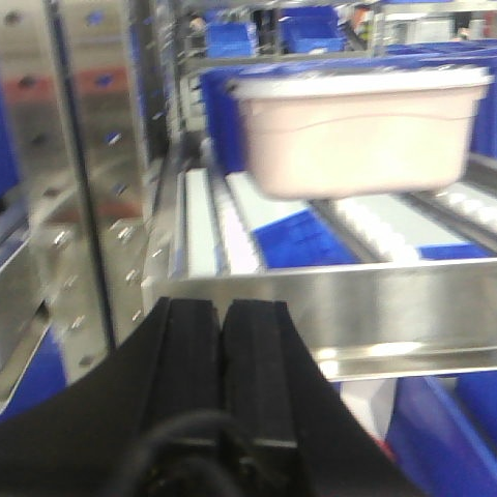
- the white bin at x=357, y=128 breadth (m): 0.16
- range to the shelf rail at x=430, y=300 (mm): 388
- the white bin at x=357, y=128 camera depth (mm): 647
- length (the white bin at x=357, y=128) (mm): 298
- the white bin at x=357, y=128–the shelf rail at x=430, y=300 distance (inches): 12
